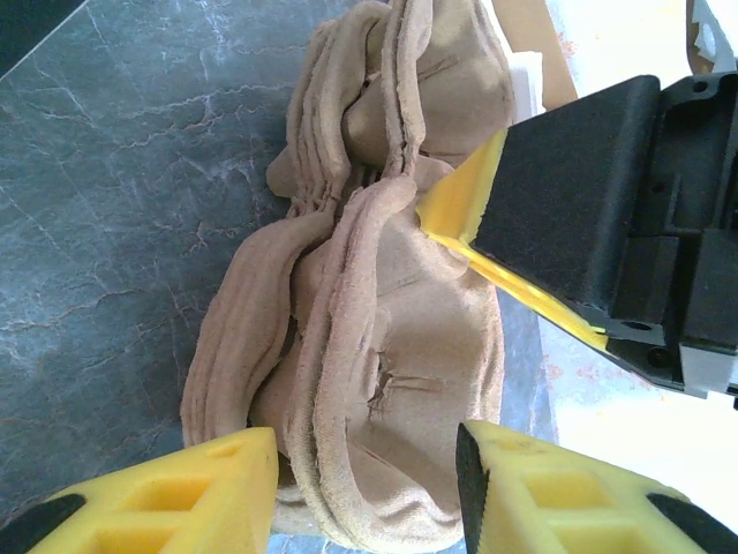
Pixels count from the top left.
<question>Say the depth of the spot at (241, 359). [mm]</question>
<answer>About 127mm.</answer>
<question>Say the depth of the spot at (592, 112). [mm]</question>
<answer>About 109mm.</answer>
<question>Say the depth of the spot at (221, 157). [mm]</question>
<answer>About 199mm.</answer>
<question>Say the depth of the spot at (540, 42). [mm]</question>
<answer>About 427mm.</answer>
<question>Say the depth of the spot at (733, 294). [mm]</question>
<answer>About 82mm.</answer>
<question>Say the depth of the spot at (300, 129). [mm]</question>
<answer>About 177mm.</answer>
